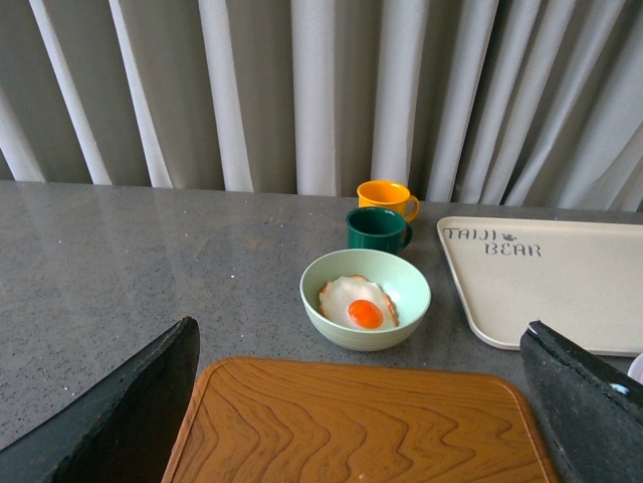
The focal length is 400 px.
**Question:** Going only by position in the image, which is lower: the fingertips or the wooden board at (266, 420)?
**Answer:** The wooden board at (266, 420)

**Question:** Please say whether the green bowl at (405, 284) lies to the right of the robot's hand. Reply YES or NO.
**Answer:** YES

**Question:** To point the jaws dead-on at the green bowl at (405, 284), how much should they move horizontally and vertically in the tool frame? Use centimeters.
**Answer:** Right 8.2 centimeters, down 18.0 centimeters

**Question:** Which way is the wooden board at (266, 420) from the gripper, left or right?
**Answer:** Left

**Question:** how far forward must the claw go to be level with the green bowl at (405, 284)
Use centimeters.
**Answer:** 27.6 centimeters

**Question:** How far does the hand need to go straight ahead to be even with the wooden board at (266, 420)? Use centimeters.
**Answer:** 13.2 centimeters

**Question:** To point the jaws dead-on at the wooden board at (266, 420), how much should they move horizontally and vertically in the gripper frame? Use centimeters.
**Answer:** Left 5.2 centimeters, down 21.2 centimeters

